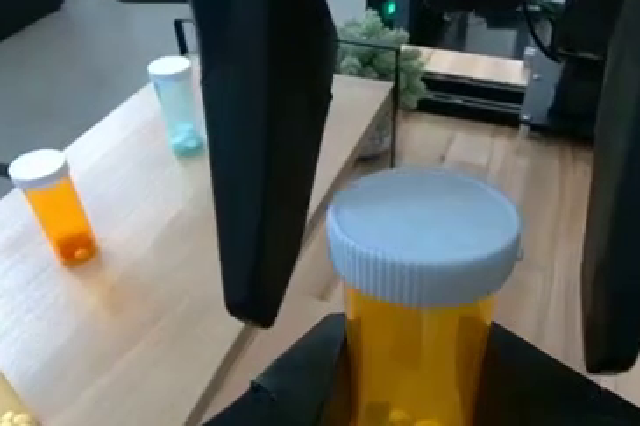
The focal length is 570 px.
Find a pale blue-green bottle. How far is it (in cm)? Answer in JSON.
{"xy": [174, 104], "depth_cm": 36.9}
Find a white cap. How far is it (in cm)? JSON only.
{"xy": [423, 241], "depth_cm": 8.0}
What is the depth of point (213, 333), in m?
0.28
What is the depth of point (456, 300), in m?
0.08
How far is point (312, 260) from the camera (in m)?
0.52
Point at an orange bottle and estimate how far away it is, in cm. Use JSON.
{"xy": [58, 204], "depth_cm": 28.8}
